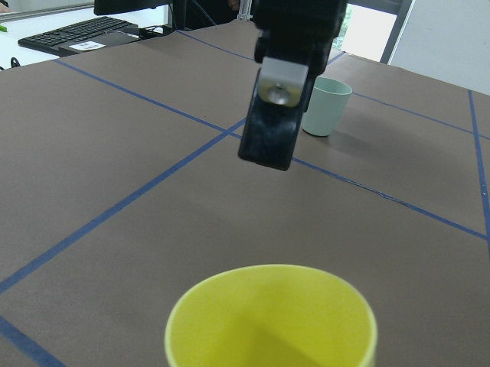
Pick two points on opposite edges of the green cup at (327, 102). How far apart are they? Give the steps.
Real size ≈ 10.7 cm
Opposite edges: (316, 136), (336, 80)
Size in the image = sqrt((336 - 316)^2 + (136 - 80)^2) = 59 px
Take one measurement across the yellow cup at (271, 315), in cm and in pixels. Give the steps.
Real size ≈ 7.5 cm
Opposite edges: (170, 315), (373, 315)
Size in the image = 373 - 170 = 203 px
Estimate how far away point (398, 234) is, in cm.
43.9
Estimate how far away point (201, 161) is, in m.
0.49
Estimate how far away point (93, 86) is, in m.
0.62
